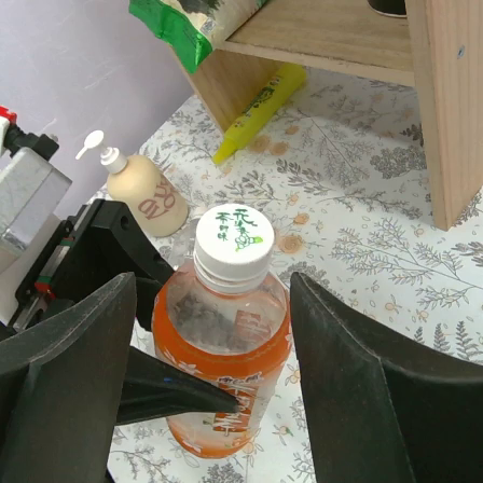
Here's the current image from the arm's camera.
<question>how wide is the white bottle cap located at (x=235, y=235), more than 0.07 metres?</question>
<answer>Nope</answer>
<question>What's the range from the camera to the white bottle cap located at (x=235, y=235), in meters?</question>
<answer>0.156</answer>
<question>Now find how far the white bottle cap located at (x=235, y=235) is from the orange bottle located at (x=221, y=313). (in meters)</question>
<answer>0.040</answer>
